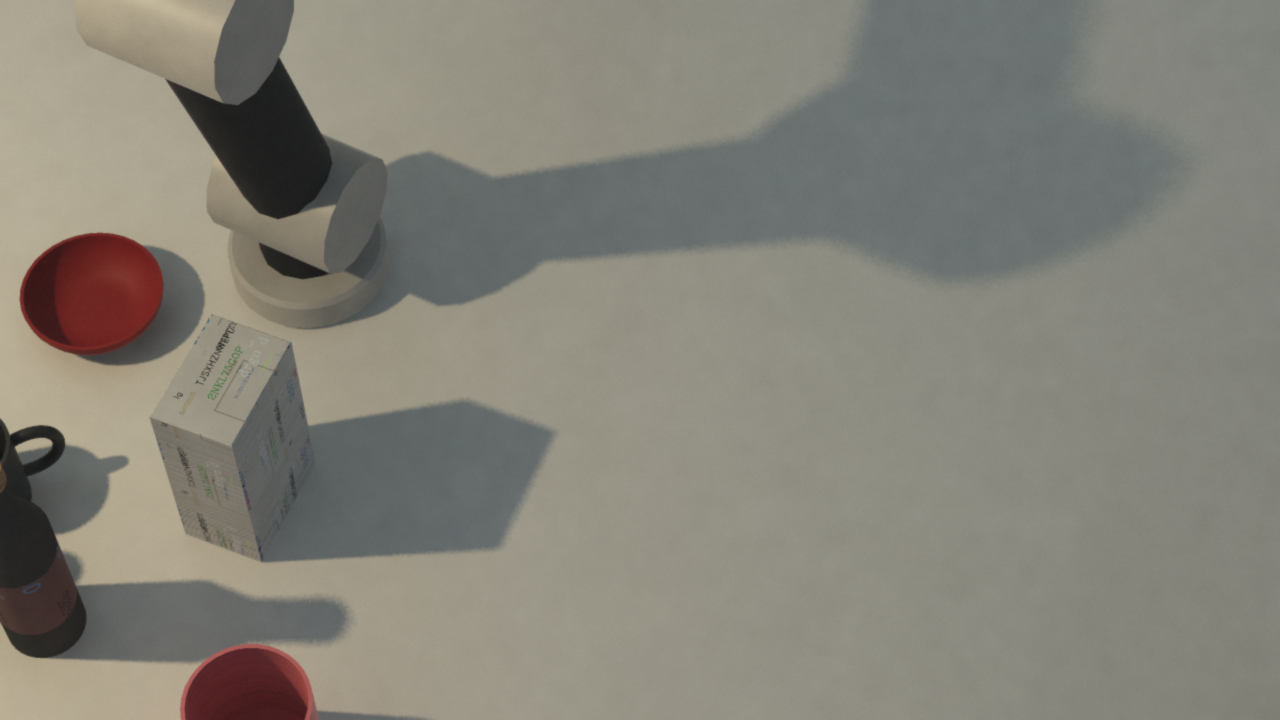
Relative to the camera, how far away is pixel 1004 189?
6.431ft

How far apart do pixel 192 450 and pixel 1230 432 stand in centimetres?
82.1

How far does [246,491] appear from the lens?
1.663m

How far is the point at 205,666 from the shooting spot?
158.7cm

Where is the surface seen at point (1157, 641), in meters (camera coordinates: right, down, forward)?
(0.394, 0.214, 1.732)

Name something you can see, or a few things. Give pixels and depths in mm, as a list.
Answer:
- mug [30,468]: 1764 mm
- box [234,437]: 1606 mm

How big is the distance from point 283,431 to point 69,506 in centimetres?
20.3

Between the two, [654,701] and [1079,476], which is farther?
[1079,476]

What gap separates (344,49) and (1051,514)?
2.454 feet

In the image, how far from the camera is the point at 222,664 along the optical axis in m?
1.602

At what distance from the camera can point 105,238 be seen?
1.873 m

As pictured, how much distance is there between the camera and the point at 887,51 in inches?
80.34

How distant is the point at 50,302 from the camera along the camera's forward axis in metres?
1.865

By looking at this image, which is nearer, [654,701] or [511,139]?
[654,701]

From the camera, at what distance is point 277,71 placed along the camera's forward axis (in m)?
1.608

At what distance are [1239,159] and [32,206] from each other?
3.410ft

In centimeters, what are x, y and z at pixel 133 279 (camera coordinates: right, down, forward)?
(-41.8, -6.6, 188.0)

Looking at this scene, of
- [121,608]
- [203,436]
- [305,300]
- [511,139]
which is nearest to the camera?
[203,436]
